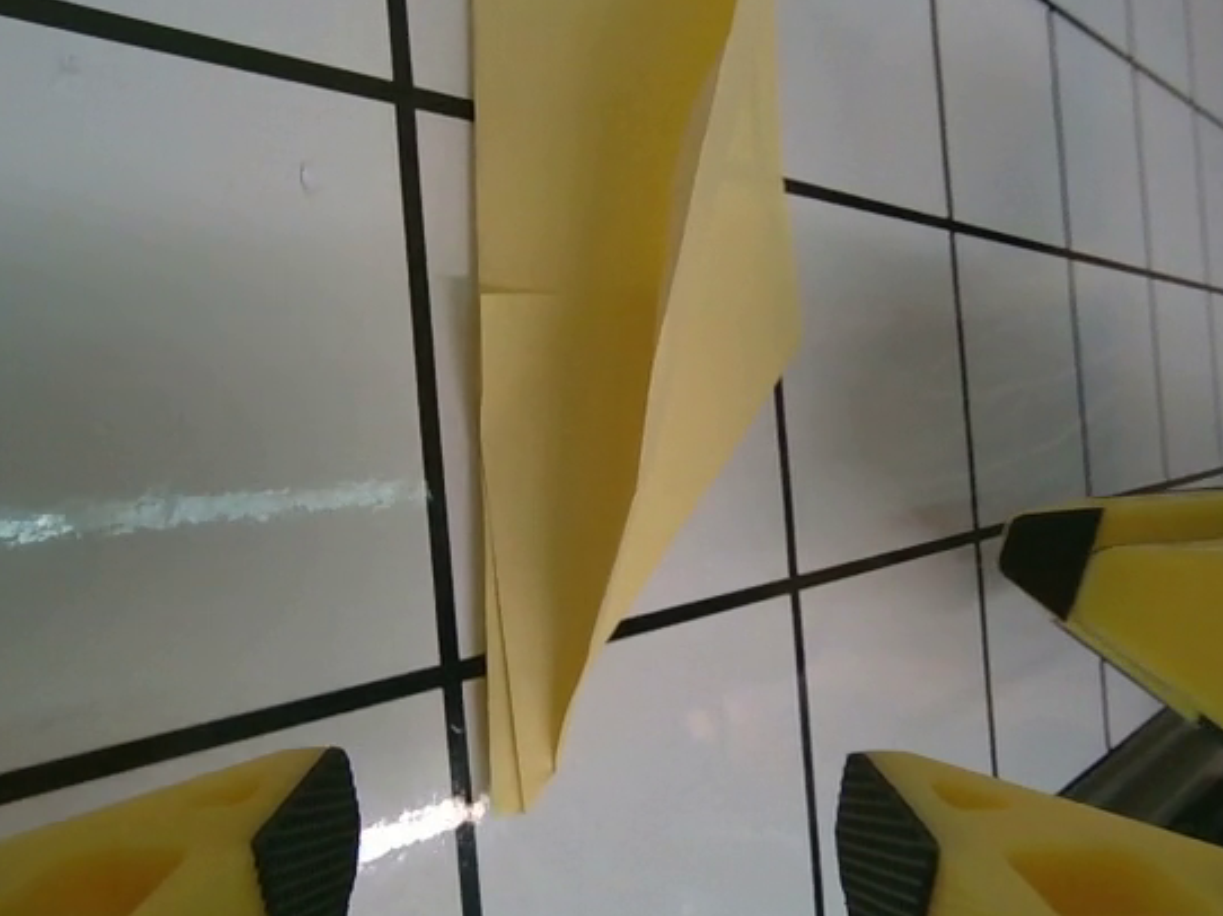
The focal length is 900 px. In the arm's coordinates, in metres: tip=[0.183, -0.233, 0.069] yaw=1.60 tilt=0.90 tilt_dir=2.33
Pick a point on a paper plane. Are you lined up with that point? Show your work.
Paper plane: at (623, 326)
Where the gripper would land if lowered vertically: (325, 710)
Error right in the image ≈ 0.062 m
Error up in the image ≈ 0.071 m
Image right, in the arm's axes = (cos(yaw), sin(yaw)) = (cos(1.60), sin(1.60)) = (-0.029, 1.000)
Image up, in the arm's axes = (-sin(yaw), cos(yaw)) = (-1.000, -0.029)
Move = error right × image right + error up × image up = 0.062 × (-0.029, 1.000) + 0.071 × (-1.000, -0.029) = (-0.073, 0.060) m
Target = tip + move = (0.183, -0.233) + (-0.073, 0.060) = (0.110, -0.173) m
Distance to move = √((-0.073)² + 0.060²) = 0.094 m
Lined up (within 0.02 m)? 0.094 ≥ 0.02, so no
